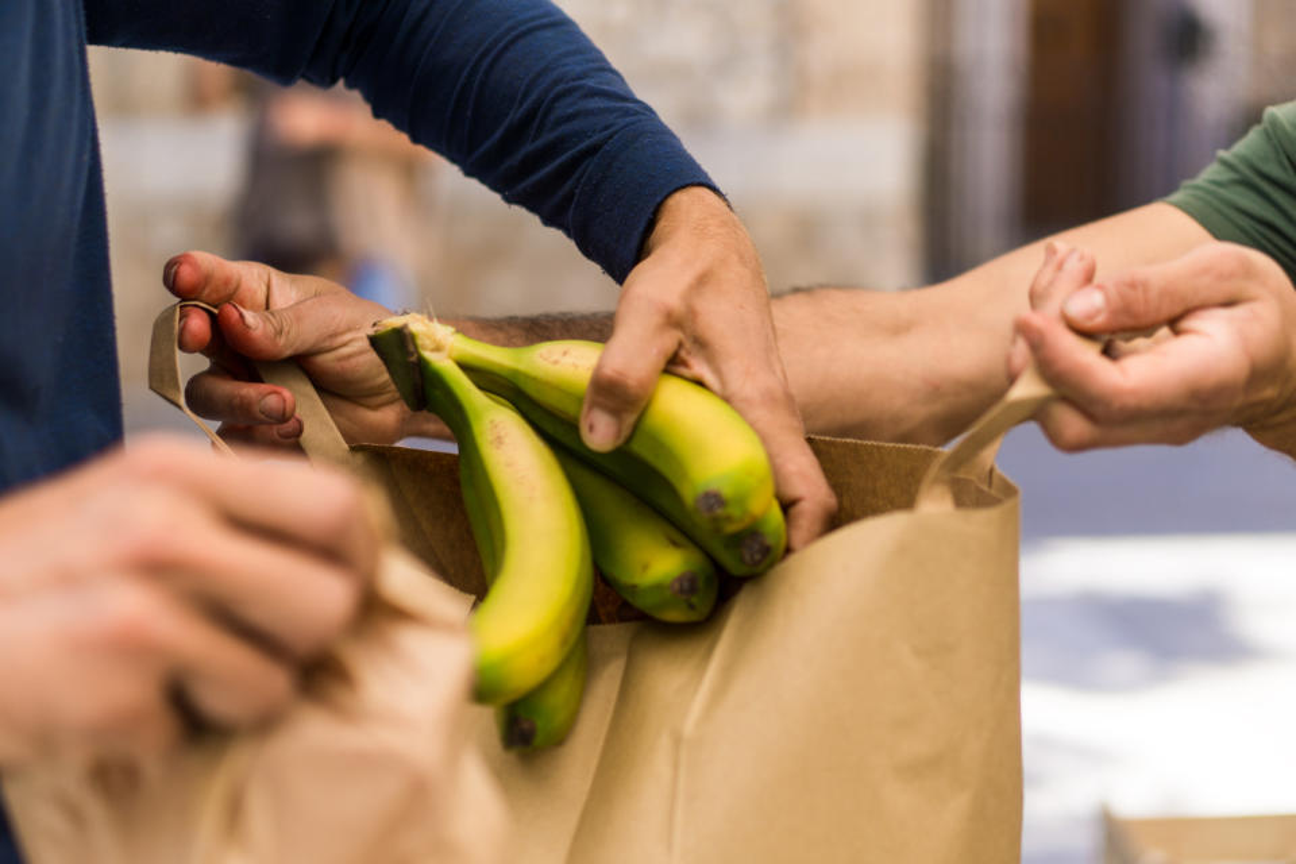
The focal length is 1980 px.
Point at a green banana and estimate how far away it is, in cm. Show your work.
Position in the image: (502, 519)
Endpoints: (421, 316), (556, 667)
Apparent size = sqrt((556 - 421)**2 + (667 - 316)**2) = 376 px
Actual size ~ 16.2 cm
Distance from the camera = focal length * actual size / apparent size = 1980 * 16.2 / 376 = 85.3 cm
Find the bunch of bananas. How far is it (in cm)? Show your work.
Position in the image: (581, 505)
Endpoints: (419, 315), (658, 618)
Apparent size = sqrt((658 - 419)**2 + (618 - 315)**2) = 386 px
Actual size ~ 16.8 cm
Distance from the camera = focal length * actual size / apparent size = 1980 * 16.8 / 386 = 86.2 cm
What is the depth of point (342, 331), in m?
1.030
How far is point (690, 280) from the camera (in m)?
0.924
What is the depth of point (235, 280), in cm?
103.4
